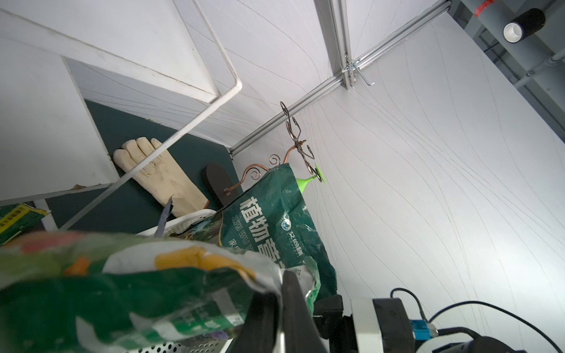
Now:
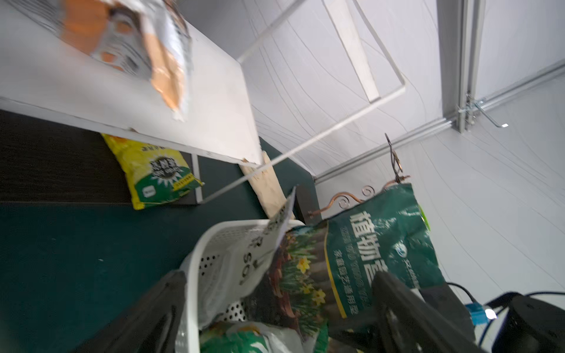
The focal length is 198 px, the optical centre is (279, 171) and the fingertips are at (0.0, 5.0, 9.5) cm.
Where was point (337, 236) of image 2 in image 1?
[230, 227]
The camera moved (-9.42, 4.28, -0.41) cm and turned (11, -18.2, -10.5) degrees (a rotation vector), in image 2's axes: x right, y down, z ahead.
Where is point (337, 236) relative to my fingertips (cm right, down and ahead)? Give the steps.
Match in image 1: (230, 227)
Lens distortion: small
With the camera's turn undone = (230, 227) rotated by (-11, 18.2, 10.5) degrees = (279, 263)
Shift in x = 279 - 337 = -58 px
Pixels from centre = 279 - 279 = 0 px
Depth = (focal length * move right - pixels from centre * move ahead) / shift = (198 * (-9.42) - 0 * (-0.41)) / (-58) = (-1865.16 - 0) / (-58) = -1865.16 / (-58) = 32.2 cm
Right of the camera ~ 9.4 cm
Down from the camera ~ 10.0 cm
From the fingertips = (right, down, depth) - fingertips = (9.4, 10.0, 32.2) - (0.0, 5.0, 9.5) = (9.4, 5.0, 22.7) cm
Would the fingertips close on that exact spot? no
